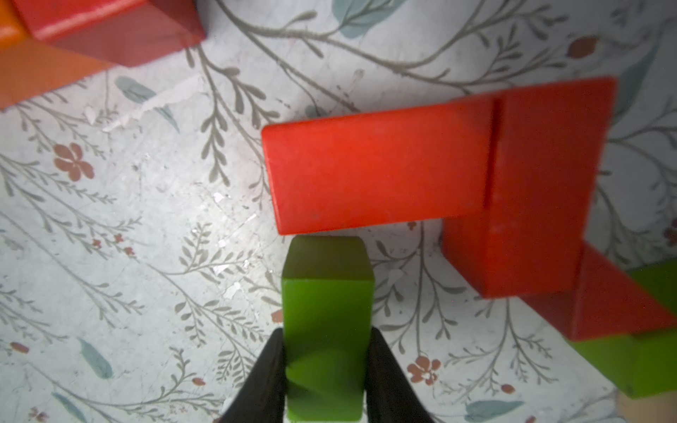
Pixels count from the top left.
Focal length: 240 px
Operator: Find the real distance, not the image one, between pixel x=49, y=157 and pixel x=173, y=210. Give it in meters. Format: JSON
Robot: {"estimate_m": 0.047}
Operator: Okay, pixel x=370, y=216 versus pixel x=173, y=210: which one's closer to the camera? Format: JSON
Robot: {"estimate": "pixel x=370, y=216"}
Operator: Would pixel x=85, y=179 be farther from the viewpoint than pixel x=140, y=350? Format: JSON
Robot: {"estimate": false}
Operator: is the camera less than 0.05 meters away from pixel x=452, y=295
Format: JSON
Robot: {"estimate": false}
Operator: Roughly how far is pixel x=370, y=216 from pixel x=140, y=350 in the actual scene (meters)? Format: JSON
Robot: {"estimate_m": 0.133}
